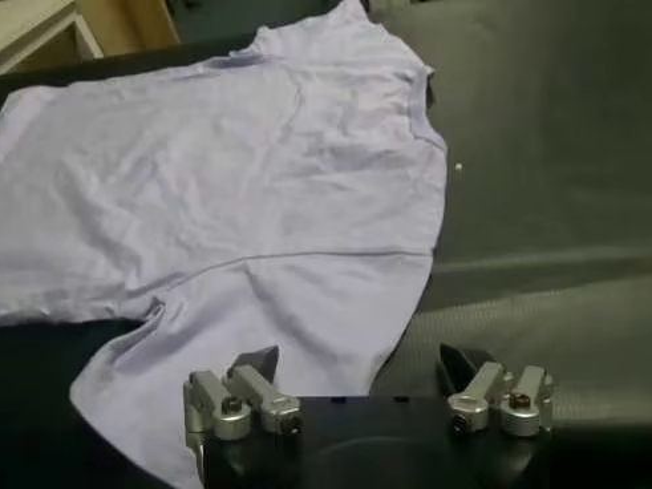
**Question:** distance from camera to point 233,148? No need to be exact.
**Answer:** Roughly 39 centimeters.

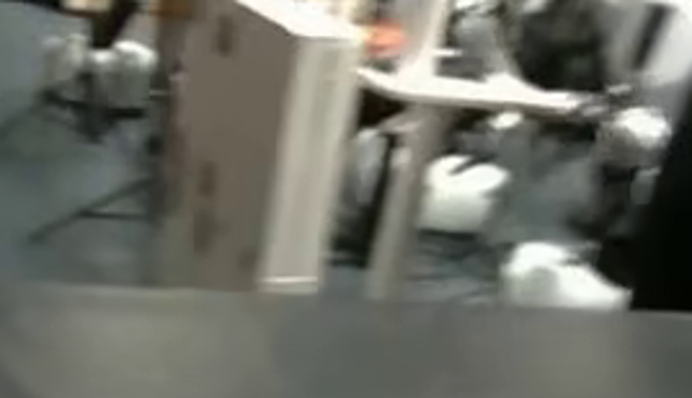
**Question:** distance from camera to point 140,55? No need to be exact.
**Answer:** Roughly 366 centimeters.

